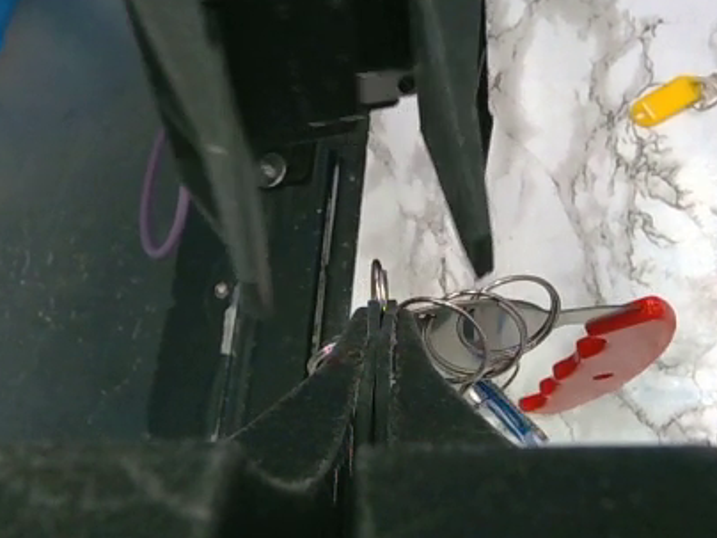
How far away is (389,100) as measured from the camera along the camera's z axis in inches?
8.97

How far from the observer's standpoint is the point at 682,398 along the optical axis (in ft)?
1.282

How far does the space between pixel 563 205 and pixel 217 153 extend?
34.1cm

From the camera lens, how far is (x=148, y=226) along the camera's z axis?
0.593 meters

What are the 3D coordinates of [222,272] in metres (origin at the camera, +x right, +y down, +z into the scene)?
(-0.103, 0.002, 0.547)

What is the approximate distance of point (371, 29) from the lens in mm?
209

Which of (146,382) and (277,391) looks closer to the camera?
(277,391)

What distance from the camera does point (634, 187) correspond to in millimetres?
441

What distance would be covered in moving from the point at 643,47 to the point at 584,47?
41 mm

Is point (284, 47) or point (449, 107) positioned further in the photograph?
point (284, 47)

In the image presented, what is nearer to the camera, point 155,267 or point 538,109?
point 538,109

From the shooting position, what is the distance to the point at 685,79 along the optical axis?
44.5 centimetres

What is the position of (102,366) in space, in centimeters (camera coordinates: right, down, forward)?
(-19.9, 7.6, 56.4)

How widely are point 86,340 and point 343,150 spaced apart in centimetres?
25.7

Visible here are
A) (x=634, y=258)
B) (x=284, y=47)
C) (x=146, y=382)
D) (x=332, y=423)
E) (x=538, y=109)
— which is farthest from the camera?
(x=146, y=382)

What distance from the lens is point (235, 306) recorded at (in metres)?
0.532

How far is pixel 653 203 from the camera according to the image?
17.05 inches

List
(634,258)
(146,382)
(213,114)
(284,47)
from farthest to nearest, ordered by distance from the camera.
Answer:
(146,382) → (634,258) → (284,47) → (213,114)

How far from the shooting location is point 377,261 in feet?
1.555

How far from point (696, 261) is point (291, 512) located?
42.3 cm

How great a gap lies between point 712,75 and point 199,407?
0.425 m

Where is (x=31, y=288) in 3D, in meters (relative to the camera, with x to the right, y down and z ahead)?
(-0.281, 0.016, 0.623)

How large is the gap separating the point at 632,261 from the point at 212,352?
304mm
